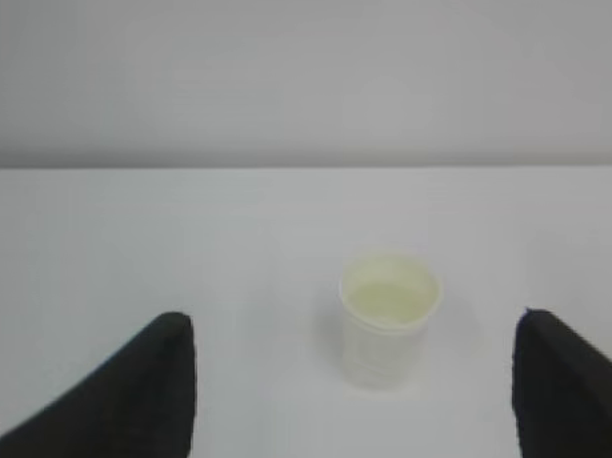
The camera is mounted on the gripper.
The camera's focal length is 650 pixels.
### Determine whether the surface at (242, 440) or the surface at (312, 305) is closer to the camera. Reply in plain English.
The surface at (242, 440) is nearer.

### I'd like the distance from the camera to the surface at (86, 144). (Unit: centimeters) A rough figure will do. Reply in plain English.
It's roughly 71 cm from the lens.

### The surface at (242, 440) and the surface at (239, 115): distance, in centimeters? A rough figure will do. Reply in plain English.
Around 34 cm, point to point.

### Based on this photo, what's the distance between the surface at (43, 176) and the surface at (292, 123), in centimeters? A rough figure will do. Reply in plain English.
It comes to 26 cm.

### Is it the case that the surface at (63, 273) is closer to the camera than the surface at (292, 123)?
Yes.

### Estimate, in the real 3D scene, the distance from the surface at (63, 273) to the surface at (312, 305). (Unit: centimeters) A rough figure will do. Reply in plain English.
Just about 21 cm.

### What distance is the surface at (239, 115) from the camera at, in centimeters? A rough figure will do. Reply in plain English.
Somewhere near 68 cm.

